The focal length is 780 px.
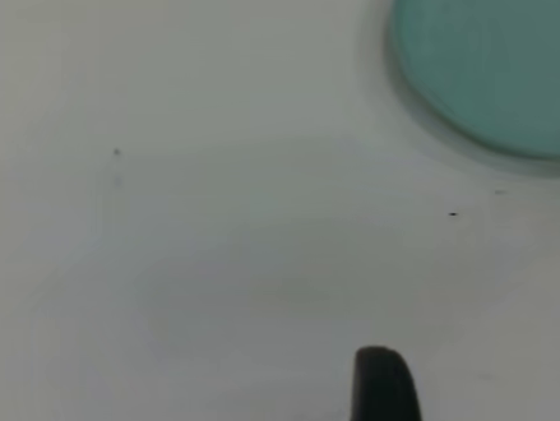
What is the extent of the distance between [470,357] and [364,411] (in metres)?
0.34

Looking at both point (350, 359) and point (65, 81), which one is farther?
point (65, 81)

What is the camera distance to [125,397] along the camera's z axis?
42.0 cm

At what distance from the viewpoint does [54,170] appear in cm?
48.7

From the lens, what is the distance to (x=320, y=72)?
51.7cm

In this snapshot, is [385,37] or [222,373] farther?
[385,37]

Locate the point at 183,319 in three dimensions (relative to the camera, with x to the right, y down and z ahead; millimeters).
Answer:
(-55, 62, 440)

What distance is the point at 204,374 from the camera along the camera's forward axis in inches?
16.75

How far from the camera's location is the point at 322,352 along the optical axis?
0.43 meters

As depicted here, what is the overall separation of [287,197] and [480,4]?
0.19 metres

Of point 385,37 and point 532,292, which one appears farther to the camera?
point 385,37

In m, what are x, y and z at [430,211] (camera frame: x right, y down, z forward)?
(0.089, 0.000, 0.468)

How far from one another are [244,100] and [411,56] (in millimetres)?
112

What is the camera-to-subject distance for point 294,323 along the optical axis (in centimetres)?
43.8

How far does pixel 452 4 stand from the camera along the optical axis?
1.756 ft

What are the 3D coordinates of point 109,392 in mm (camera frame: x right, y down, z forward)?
(-93, 99, 422)

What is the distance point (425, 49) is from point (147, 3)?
0.19 metres

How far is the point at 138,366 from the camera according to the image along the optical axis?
428 millimetres

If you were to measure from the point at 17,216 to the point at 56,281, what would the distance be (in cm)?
5.2

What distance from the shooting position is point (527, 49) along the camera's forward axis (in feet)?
1.70

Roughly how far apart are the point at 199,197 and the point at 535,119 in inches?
8.37
